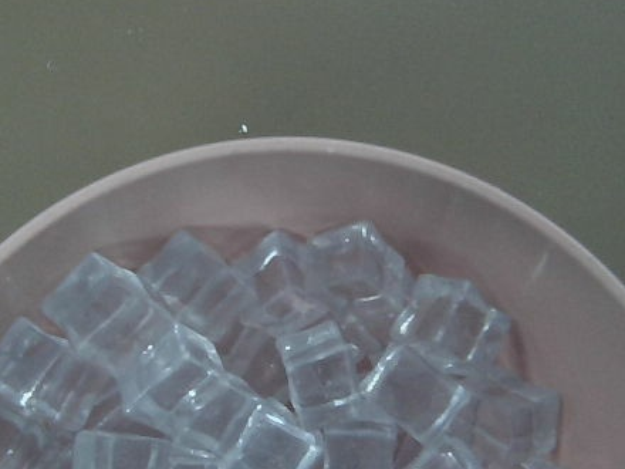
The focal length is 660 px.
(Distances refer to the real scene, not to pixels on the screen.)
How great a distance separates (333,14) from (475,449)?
0.172m

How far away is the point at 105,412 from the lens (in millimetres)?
175

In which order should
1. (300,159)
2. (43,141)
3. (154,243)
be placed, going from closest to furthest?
1. (300,159)
2. (154,243)
3. (43,141)

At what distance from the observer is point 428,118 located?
0.261m

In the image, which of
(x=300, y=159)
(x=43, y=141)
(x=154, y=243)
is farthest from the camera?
(x=43, y=141)

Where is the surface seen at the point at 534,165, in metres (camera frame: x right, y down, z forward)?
(0.085, -0.026, 0.260)

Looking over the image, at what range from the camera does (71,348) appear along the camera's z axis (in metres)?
0.169

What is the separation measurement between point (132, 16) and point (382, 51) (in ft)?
0.325

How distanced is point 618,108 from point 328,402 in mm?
168

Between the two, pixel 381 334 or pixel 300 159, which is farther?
pixel 381 334

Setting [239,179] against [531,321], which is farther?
[531,321]

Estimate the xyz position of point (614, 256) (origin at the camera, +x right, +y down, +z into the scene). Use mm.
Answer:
(114, 9, 255)

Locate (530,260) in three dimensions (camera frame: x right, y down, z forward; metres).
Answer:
(0.059, 0.007, 0.182)

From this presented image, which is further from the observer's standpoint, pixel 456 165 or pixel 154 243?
pixel 456 165

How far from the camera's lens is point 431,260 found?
0.193 meters

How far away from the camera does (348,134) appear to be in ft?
0.849

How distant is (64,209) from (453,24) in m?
0.180

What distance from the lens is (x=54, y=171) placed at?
9.87 inches

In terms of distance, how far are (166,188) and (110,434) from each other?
70mm

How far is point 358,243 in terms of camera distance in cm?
18.9

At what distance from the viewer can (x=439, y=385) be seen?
0.618 ft

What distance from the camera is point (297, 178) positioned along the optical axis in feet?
0.555

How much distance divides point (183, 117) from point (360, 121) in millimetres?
68
